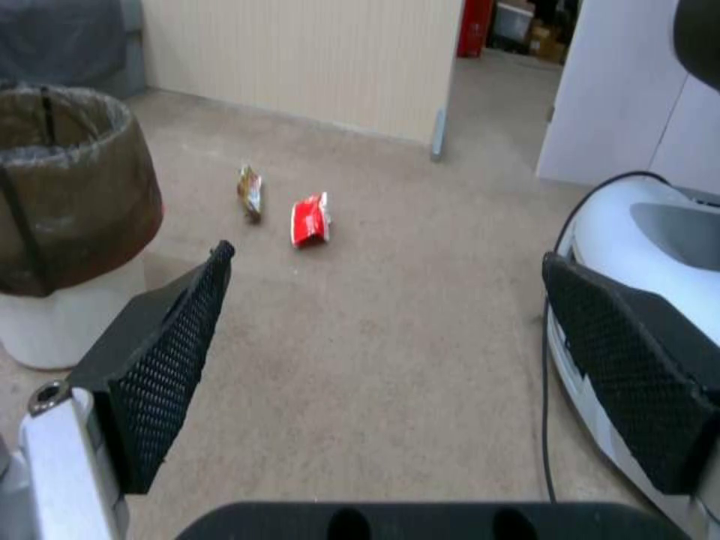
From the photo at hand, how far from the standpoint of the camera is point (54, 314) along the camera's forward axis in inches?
20.17

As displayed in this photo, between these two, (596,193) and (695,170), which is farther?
(695,170)

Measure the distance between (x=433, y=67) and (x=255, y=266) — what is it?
36.96 inches

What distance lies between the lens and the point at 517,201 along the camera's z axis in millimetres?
1195

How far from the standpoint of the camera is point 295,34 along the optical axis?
1.385m

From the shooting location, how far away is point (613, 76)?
1216mm

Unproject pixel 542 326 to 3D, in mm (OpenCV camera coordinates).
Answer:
(372, 87, 753)

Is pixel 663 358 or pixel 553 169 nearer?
pixel 663 358

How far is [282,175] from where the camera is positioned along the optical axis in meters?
1.120

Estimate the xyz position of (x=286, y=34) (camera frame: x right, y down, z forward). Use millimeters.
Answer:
(-287, -674, 1391)

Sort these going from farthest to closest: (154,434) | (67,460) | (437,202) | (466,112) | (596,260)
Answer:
1. (466,112)
2. (437,202)
3. (596,260)
4. (154,434)
5. (67,460)

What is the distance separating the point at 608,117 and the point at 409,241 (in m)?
0.880

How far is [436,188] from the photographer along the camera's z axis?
1.185 m

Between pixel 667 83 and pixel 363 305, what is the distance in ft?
4.036

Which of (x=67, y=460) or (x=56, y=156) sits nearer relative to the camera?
(x=67, y=460)

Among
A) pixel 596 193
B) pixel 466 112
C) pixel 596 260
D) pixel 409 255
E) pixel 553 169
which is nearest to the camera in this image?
pixel 596 260

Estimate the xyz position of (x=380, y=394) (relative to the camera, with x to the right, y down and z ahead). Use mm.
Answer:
(30, 150, 592)

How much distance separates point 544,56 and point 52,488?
4.798 meters

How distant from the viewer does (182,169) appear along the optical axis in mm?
1072

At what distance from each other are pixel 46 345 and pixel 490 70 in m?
3.121

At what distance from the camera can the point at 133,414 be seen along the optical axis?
0.245ft

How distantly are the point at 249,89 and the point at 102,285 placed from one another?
111.1 cm

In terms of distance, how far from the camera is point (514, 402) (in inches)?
24.13
